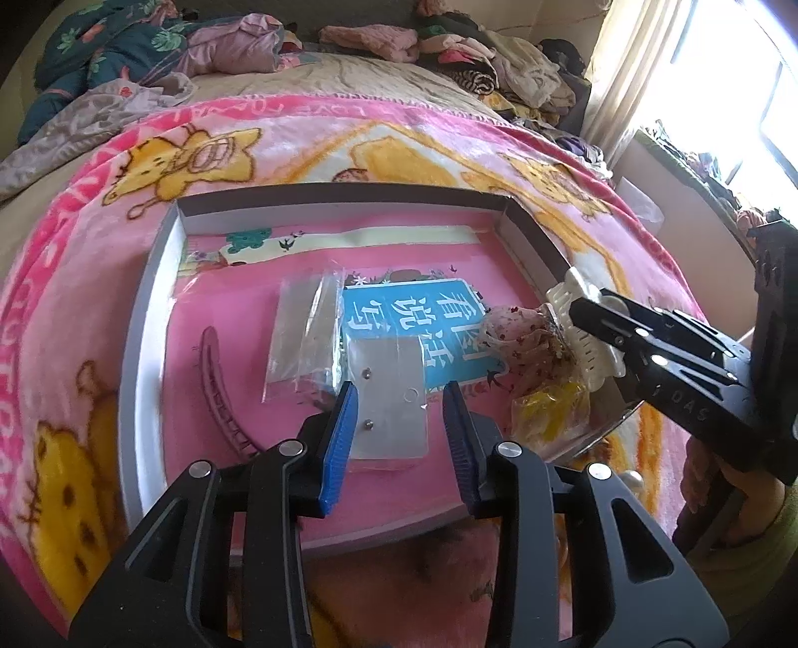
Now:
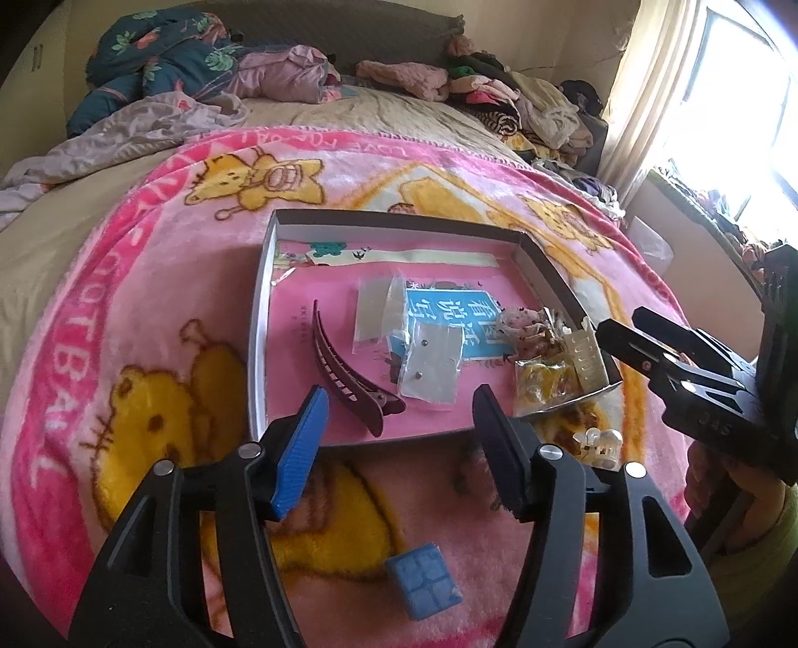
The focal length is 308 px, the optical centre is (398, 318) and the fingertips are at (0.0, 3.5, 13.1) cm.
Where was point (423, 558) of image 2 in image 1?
out of view
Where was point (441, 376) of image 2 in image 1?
[398, 418]
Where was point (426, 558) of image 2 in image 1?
out of view
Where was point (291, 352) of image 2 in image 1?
[191, 400]
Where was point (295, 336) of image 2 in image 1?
[196, 375]
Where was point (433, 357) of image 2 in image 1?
[382, 392]
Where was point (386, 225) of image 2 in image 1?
[323, 199]
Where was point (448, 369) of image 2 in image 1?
[408, 406]
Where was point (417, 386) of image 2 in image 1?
[366, 441]
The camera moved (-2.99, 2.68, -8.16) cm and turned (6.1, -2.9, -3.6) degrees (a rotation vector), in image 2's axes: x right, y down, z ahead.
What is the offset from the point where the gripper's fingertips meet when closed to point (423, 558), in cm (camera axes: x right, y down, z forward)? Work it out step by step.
Same point in image 1: out of view, so can't triangulate
Depth by eye: about 12.9 cm
Right of the camera: about 1.4 cm
Down from the camera: about 13.1 cm
From the fingertips = (right, down, depth) - fingertips = (1.4, 13.1, 12.9) - (0.0, 3.5, 13.1) = (1.4, 9.6, -0.2) cm
Between the fingers? no
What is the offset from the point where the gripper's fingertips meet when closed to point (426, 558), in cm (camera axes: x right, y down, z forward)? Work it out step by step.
Same point in image 1: out of view, so can't triangulate
Depth by eye: about 12.9 cm
Right of the camera: about 1.5 cm
Down from the camera: about 13.0 cm
From the fingertips = (right, down, depth) - fingertips = (1.5, 13.0, 12.9) - (0.0, 3.5, 13.1) = (1.5, 9.5, -0.2) cm
Between the fingers? no
